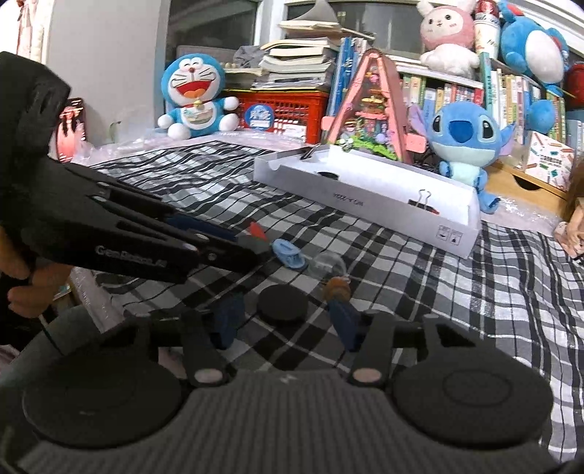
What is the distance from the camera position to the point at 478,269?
22.6 centimetres

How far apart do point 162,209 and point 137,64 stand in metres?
0.623

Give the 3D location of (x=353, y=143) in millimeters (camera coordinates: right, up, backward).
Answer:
(128, 177, -511)

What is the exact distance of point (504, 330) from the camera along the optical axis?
15.2 centimetres

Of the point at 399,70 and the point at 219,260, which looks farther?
the point at 399,70

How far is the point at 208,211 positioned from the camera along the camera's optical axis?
29.4 centimetres

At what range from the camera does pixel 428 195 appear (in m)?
0.394

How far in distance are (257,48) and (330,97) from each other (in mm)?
336

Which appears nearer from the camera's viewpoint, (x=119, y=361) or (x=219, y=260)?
(x=119, y=361)

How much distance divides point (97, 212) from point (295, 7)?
3.488 feet

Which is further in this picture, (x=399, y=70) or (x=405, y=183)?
(x=399, y=70)

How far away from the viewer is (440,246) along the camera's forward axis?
253 millimetres

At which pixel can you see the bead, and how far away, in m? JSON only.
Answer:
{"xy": [338, 286], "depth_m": 0.181}

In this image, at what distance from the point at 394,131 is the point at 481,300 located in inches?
14.05

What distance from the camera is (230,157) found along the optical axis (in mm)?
483

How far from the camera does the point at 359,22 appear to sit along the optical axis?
718 mm

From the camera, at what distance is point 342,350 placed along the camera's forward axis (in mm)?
148

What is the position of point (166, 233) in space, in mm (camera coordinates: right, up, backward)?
(-57, 0, -118)
